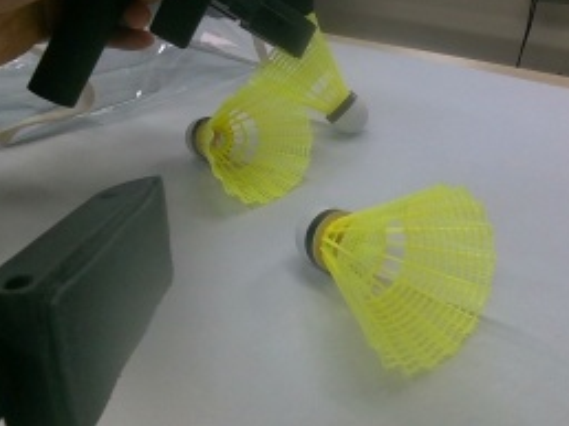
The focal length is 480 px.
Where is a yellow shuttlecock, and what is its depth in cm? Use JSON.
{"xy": [406, 252], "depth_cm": 20.2}
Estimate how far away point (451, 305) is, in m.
0.191
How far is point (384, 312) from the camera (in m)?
0.189
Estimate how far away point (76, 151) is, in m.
0.313
